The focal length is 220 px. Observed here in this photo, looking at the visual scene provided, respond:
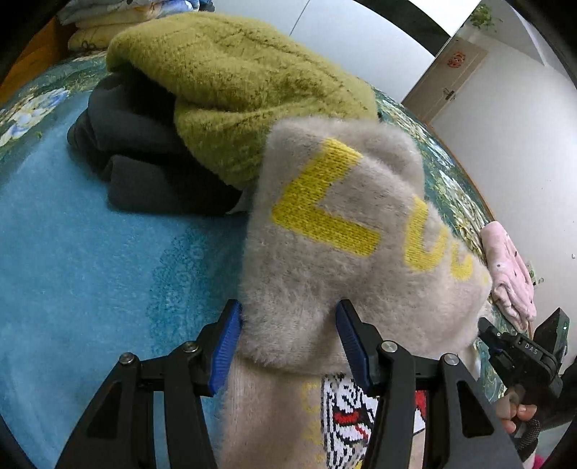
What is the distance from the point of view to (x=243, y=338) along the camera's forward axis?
113 mm

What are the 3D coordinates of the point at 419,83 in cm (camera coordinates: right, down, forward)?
(204.1, -252.7, 223.5)

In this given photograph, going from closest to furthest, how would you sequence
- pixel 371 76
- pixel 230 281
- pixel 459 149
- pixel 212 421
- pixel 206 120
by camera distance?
pixel 212 421, pixel 206 120, pixel 230 281, pixel 371 76, pixel 459 149

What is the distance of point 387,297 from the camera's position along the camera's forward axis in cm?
11.3

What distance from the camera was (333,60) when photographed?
44.81 inches

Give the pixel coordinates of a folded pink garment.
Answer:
[509, 267]

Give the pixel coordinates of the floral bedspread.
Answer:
(451, 188)

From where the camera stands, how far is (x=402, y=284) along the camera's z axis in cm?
11.2

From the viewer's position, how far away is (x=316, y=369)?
0.12 meters

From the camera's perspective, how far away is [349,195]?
0.10 meters

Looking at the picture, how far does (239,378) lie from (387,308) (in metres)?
0.10

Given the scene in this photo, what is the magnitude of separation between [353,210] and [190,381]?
9.6cm

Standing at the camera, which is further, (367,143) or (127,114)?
(127,114)

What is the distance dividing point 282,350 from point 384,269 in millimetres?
70

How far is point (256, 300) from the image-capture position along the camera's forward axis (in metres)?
0.11

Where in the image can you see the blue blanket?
[72, 253]

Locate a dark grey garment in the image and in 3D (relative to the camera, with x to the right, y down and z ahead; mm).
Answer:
(144,162), at (-117, -70, 145)

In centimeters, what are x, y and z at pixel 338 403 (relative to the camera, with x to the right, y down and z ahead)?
(3.6, 10.7, 12.3)

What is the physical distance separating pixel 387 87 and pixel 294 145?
1903mm

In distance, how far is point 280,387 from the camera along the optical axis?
0.12 metres

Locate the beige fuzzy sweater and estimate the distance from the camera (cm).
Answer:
[343,235], 10.3 cm

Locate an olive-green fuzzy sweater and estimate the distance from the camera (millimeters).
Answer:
[234, 90], 114 millimeters

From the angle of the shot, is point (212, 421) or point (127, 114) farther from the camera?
point (127, 114)
